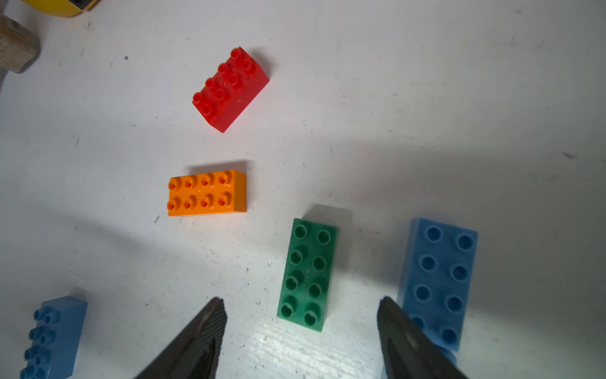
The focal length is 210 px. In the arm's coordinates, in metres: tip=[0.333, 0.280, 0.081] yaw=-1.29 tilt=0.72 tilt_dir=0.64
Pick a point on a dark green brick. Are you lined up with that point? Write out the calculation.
Dark green brick: pixel (308, 274)
Spot straight below the gripper: (324, 284)
Offset right in the picture ≈ -0.010 m
Offset up in the picture ≈ 0.006 m
Picture right, in the arm's axes = (cos(yaw), sin(yaw)) = (cos(-1.29), sin(-1.29)) = (0.277, -0.961)
Picture up, in the arm's axes = (-sin(yaw), cos(yaw)) = (0.961, 0.277)
Move = offset right * picture right + offset up * picture up = -0.010 * (0.277, -0.961) + 0.006 * (0.961, 0.277) = (0.003, 0.011) m
Target = tip + move = (0.333, 0.280) + (0.003, 0.011) = (0.336, 0.291) m
Length of the move = sqrt(0.003^2 + 0.011^2) = 0.011 m
Lined up (within 0.02 m)? 0.011 < 0.02, so yes
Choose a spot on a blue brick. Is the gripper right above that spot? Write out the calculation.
Blue brick: pixel (439, 281)
Spot straight below the gripper: (324, 284)
Offset right in the picture ≈ 0.068 m
Offset up in the picture ≈ 0.006 m
Picture right, in the arm's axes = (cos(yaw), sin(yaw)) = (cos(-1.29), sin(-1.29)) = (0.277, -0.961)
Picture up, in the arm's axes = (-sin(yaw), cos(yaw)) = (0.961, 0.277)
Move = offset right * picture right + offset up * picture up = 0.068 * (0.277, -0.961) + 0.006 * (0.961, 0.277) = (0.025, -0.064) m
Target = tip + move = (0.333, 0.280) + (0.025, -0.064) = (0.358, 0.216) m
Length of the move = sqrt(0.025^2 + (-0.064)^2) = 0.069 m
Lined up (within 0.02 m)? 0.069 >= 0.02, so no
